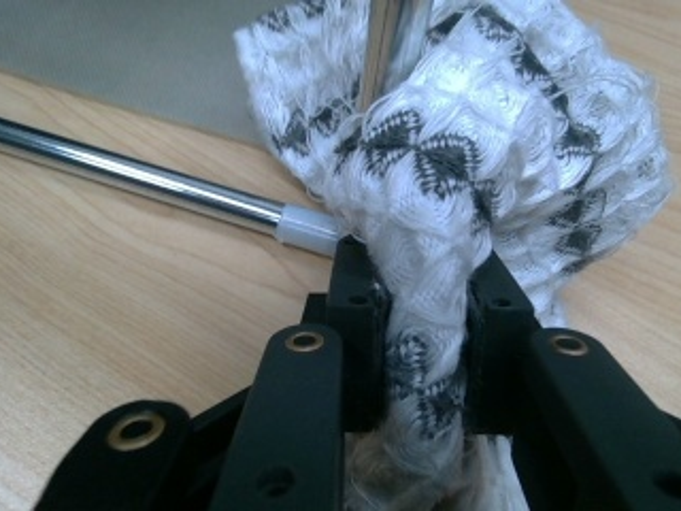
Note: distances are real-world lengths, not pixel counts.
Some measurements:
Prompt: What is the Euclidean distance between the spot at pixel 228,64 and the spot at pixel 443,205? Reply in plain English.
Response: The distance is about 13.1 cm.

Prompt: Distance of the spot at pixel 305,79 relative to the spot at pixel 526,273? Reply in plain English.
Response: About 7.0 cm apart.

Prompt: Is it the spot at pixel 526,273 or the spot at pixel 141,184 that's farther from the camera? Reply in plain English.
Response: The spot at pixel 141,184, it's more distant.

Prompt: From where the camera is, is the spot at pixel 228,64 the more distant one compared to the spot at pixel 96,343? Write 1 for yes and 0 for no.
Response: 1

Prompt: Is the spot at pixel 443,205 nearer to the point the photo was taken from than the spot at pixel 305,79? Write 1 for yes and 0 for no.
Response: 1

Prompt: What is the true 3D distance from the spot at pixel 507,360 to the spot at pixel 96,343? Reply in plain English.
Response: Just about 9.8 cm.

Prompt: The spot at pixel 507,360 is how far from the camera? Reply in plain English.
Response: Looks like 7.6 cm.

